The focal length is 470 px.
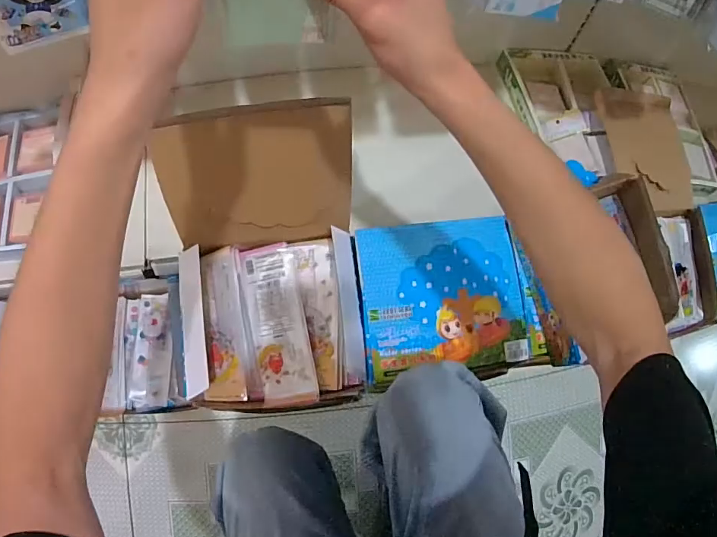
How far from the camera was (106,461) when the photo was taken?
75.5cm

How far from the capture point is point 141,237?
2.393ft

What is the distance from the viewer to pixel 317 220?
2.124 ft

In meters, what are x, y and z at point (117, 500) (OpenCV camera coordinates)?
(-0.440, 0.461, 0.737)

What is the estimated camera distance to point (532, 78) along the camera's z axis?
84.0 cm

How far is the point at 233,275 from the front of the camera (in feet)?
2.139

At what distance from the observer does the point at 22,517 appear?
195 millimetres

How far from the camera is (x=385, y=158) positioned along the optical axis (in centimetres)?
78.9

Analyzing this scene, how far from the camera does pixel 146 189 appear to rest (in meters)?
0.727

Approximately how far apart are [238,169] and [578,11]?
0.787 m

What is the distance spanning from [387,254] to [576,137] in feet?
1.518

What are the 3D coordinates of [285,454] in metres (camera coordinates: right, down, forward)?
(-0.084, 0.237, 0.559)

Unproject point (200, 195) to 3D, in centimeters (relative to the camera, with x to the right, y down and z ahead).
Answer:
(-19.8, -9.3, 56.4)

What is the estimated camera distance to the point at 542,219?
0.309m

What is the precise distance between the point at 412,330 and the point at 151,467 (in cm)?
55.9
